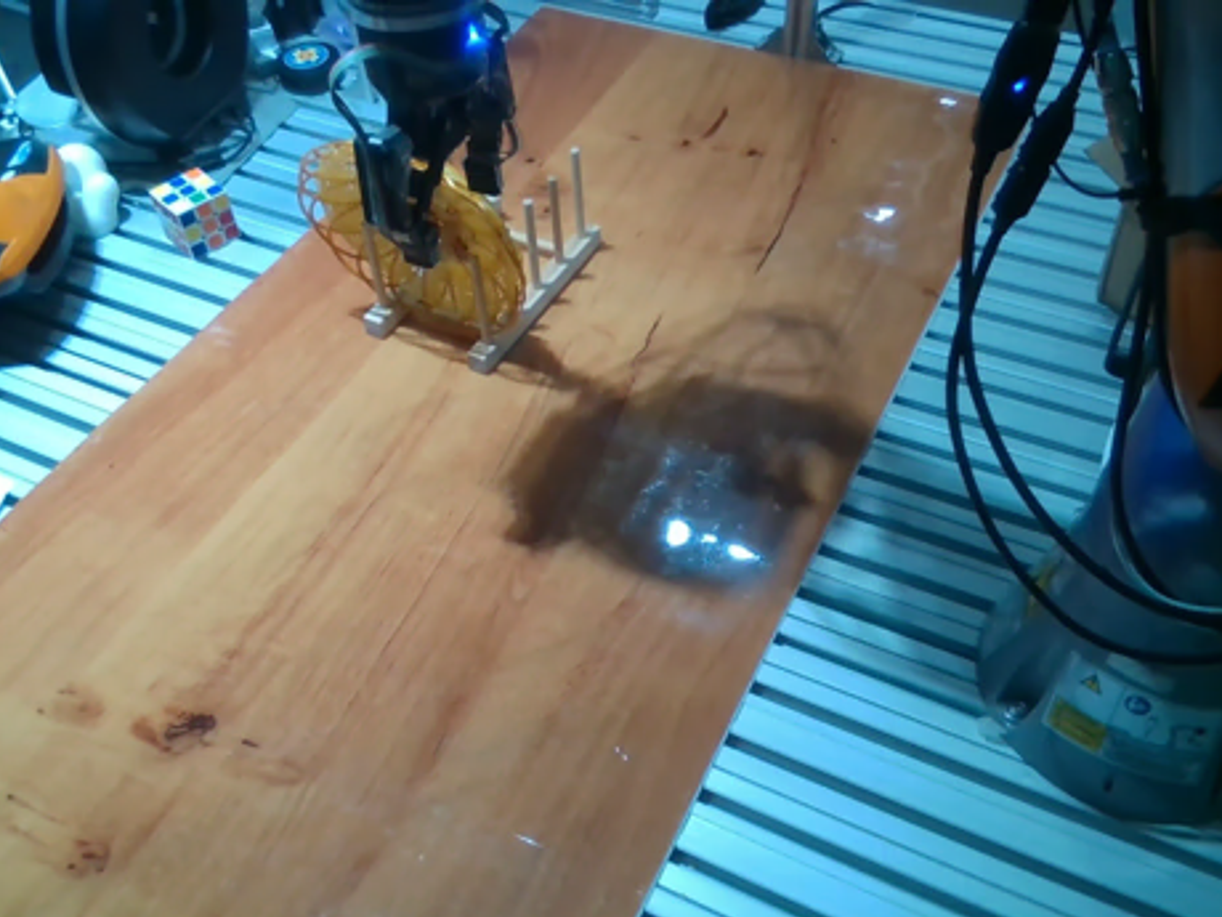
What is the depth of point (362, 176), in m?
0.74
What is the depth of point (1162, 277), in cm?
51.3
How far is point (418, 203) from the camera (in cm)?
76.1
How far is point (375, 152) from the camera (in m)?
0.72
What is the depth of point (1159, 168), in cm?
50.4
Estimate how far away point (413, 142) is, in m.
0.74
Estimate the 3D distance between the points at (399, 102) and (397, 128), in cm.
1.6
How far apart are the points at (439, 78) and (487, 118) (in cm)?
8.4
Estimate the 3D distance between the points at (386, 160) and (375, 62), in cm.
5.6
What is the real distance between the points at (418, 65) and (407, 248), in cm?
12.4
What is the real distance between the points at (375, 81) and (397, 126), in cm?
2.8
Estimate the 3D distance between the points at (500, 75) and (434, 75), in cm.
10.1
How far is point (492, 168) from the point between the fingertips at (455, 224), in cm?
4.7
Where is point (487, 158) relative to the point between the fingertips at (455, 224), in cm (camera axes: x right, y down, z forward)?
2.2, -4.6, 0.2
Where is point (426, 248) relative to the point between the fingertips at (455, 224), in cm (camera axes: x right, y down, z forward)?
-1.3, 2.5, -4.4
